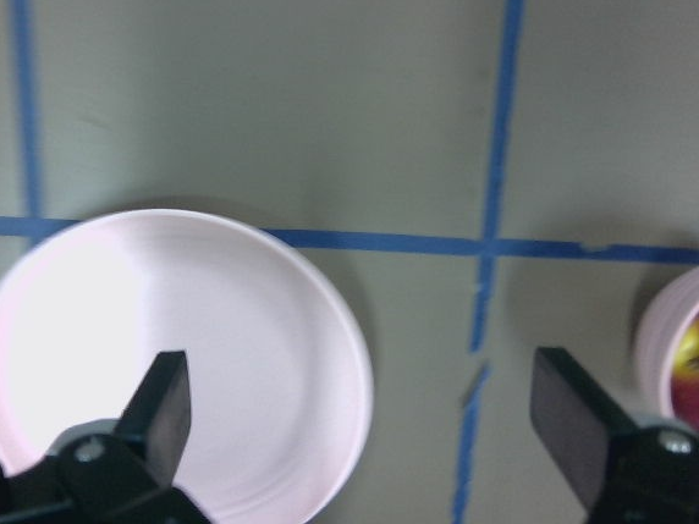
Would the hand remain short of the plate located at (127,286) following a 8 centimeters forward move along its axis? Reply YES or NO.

YES

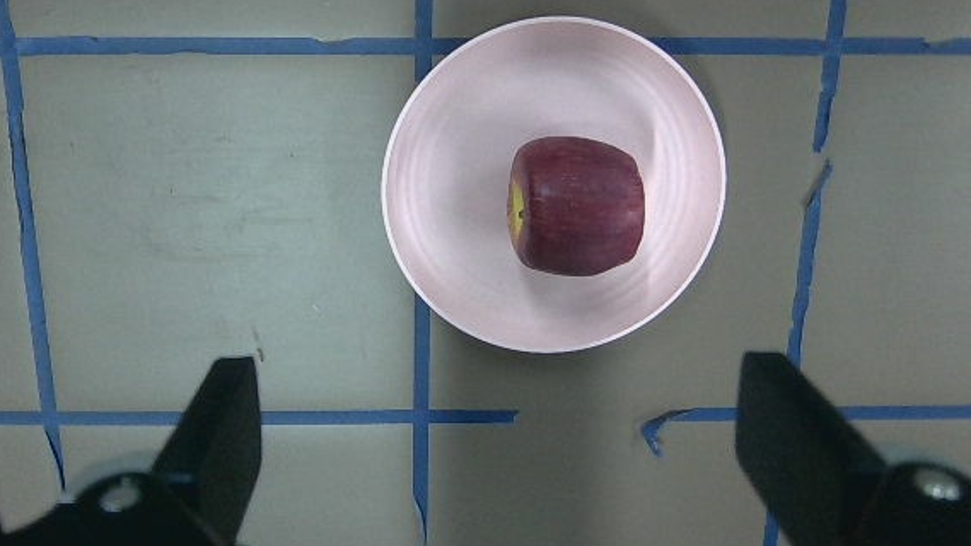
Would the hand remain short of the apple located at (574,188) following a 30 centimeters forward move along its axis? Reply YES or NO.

NO

